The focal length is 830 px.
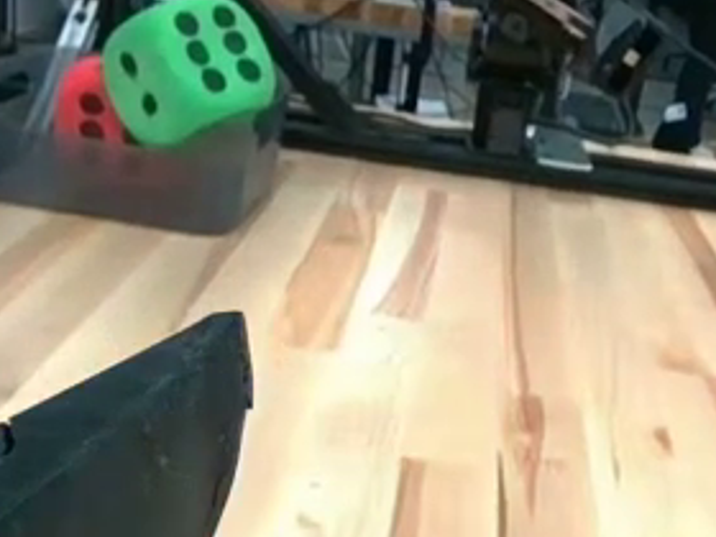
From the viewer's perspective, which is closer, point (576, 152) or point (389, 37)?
point (576, 152)

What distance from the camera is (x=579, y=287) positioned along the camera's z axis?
55.4 centimetres

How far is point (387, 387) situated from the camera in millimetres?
434

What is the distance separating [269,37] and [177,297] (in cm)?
31.0

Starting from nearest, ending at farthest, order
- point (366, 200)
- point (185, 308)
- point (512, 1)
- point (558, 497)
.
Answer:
point (558, 497)
point (185, 308)
point (512, 1)
point (366, 200)

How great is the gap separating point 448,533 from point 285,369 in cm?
13.3

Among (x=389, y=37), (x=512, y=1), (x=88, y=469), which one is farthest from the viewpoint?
(x=389, y=37)

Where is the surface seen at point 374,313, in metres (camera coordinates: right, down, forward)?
(0.011, 0.026, 0.502)

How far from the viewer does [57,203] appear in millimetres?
577

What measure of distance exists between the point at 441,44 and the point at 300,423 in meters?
1.398

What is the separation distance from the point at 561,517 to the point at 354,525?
0.289 ft

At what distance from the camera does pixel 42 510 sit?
70 mm

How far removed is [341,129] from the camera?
2.486ft

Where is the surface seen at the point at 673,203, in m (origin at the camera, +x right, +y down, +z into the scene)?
(0.288, -0.059, 0.725)

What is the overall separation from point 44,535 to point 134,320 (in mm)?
412

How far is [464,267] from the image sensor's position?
0.569 m

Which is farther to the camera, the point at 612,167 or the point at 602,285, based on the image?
the point at 612,167

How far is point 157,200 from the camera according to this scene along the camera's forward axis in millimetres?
559

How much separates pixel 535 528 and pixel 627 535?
0.130 feet

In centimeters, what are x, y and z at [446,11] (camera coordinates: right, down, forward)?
(18.0, -52.2, 165.7)

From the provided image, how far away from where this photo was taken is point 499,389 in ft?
1.438

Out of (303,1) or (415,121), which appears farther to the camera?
(303,1)

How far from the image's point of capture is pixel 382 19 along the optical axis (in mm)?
1676
